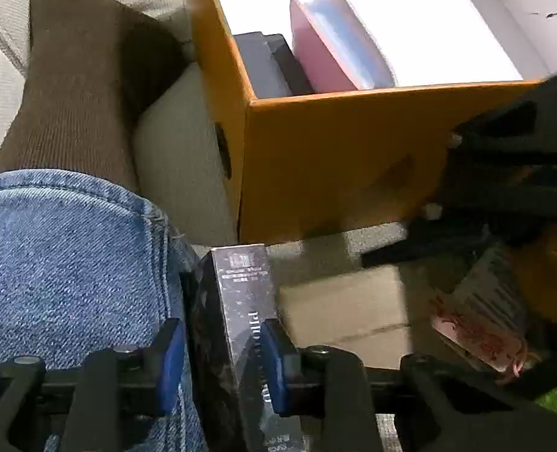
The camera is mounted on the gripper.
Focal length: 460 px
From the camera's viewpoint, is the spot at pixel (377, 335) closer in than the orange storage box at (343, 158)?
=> No.
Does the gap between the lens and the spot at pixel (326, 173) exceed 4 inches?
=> Yes.
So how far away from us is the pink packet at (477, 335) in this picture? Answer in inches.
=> About 8.4 inches.
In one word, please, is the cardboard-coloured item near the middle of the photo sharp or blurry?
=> Blurry
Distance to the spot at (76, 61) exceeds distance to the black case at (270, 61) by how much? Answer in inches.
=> About 2.2 inches.
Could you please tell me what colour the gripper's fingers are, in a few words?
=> Black
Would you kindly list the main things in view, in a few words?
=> Orange box, dark cases, denim fabric, brown fabric, cardboard-coloured box, pinkish packet
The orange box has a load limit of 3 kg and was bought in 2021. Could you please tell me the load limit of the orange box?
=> The load limit of the orange box is 3 kg.
